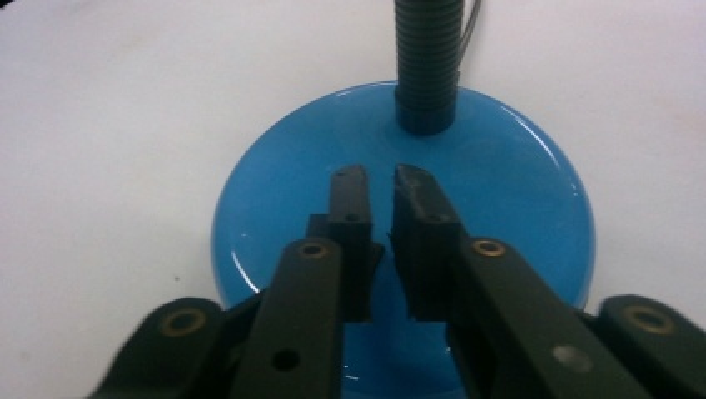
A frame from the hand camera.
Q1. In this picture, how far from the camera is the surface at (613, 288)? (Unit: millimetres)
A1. Looks like 125mm.

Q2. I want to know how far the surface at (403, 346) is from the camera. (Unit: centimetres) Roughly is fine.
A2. Maybe 10cm.

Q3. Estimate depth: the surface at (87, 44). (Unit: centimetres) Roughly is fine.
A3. Roughly 27cm.

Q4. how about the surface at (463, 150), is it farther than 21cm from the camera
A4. No

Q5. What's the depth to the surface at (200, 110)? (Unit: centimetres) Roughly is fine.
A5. About 21cm from the camera.

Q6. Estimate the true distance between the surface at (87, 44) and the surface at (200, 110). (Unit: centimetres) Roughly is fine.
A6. That's roughly 15cm.

